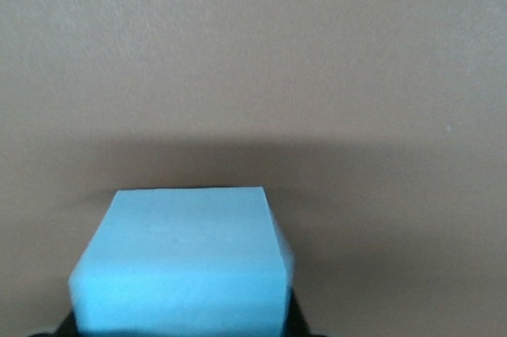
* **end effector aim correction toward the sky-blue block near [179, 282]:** 0 mm left, 28 mm up
